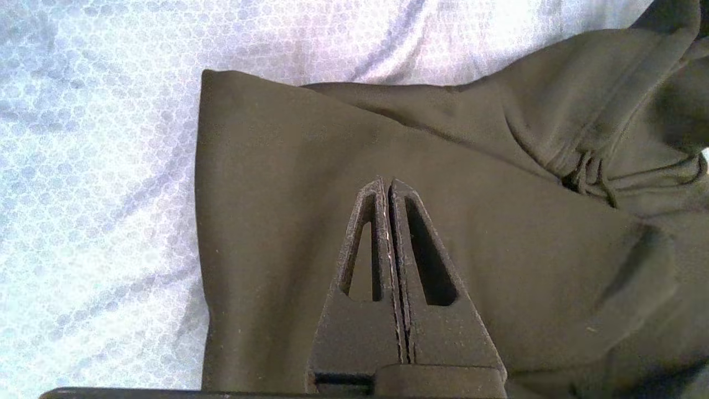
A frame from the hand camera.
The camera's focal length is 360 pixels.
Q1. how far apart pixel column 468, row 247 and pixel column 517, row 166
A) 0.04 m
B) 0.02 m
C) 0.08 m
D) 0.01 m
A1. C) 0.08 m

Q2. how far apart pixel column 98, row 353 and pixel column 683, row 64
A) 0.45 m
B) 0.32 m
A2. A) 0.45 m

Q3. how far apart pixel column 313, row 317 and pixel column 486, row 96
A) 0.31 m
B) 0.08 m
C) 0.13 m
D) 0.20 m
A3. D) 0.20 m

